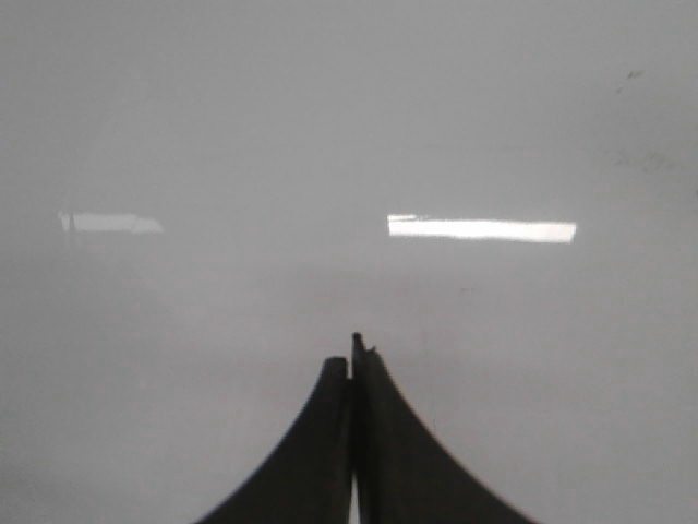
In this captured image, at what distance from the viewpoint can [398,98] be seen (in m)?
0.367

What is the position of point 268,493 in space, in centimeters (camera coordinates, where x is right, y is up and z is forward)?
(-1.0, -3.0, 6.8)

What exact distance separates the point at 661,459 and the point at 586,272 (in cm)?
12.1

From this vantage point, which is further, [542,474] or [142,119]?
[142,119]

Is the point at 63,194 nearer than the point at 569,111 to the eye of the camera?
No

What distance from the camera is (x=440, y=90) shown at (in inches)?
14.24

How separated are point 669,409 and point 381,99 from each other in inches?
10.53

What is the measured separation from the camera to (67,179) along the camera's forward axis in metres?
0.410

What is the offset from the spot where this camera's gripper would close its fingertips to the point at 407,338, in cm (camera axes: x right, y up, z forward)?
(3.8, -2.8, 24.4)

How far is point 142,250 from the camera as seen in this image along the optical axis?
1.305 ft

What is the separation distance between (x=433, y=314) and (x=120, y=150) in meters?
0.259

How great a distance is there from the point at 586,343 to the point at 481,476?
0.108 m

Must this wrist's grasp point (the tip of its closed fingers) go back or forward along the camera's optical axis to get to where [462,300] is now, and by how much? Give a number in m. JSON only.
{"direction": "forward", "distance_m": 0.238}

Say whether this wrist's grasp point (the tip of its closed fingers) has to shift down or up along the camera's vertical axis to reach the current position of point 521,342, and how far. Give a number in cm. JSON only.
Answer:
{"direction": "down", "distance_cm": 2.8}

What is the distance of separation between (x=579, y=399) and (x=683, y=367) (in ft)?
0.209

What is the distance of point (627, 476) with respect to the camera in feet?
1.095

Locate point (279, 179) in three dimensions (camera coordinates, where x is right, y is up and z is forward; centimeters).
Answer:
(-4.7, 4.9, 38.0)

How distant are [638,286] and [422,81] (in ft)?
0.625

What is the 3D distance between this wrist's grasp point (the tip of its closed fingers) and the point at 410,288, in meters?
0.248

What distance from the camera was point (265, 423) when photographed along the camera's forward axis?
0.376 m

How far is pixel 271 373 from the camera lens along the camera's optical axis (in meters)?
0.376

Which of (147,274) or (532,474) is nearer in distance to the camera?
(532,474)

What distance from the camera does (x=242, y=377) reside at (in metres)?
0.380

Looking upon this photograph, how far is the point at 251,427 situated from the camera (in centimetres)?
37.8

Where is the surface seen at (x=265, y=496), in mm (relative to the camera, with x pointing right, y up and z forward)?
(-10, -30, 67)
